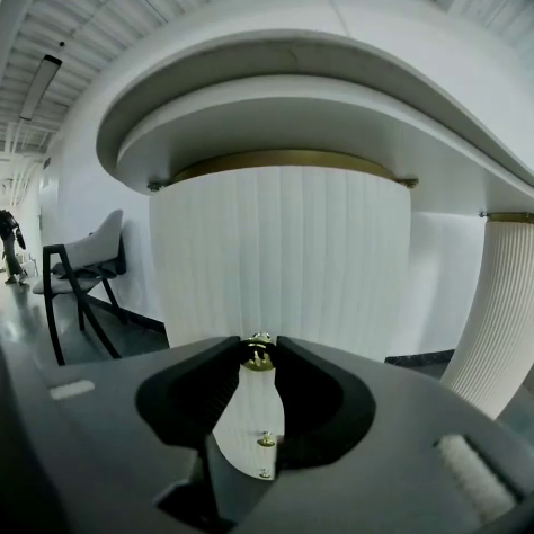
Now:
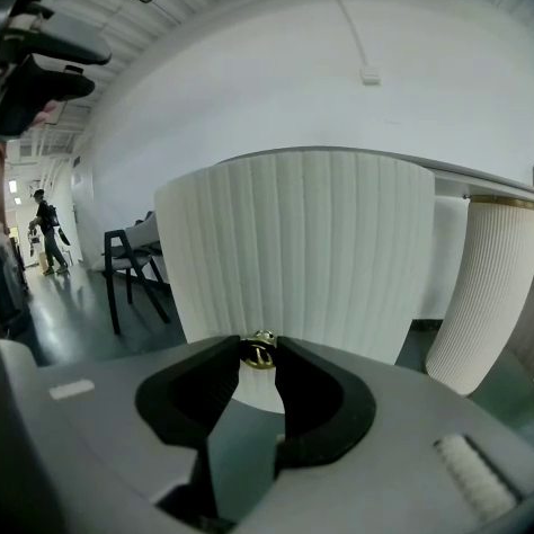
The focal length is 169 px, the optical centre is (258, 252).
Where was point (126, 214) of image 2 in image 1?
[85, 224]
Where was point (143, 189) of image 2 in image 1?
[104, 197]
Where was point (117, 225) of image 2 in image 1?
[77, 236]
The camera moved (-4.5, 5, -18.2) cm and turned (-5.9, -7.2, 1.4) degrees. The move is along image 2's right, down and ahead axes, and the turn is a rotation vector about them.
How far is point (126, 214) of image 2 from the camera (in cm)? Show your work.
Same point in image 1: (85, 224)
Lens distortion: too large to triangulate
Depth by eye ≈ 141.7 cm
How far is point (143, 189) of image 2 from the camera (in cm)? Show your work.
Same point in image 1: (104, 197)
Lens distortion: too large to triangulate
Depth by eye ≈ 123.4 cm
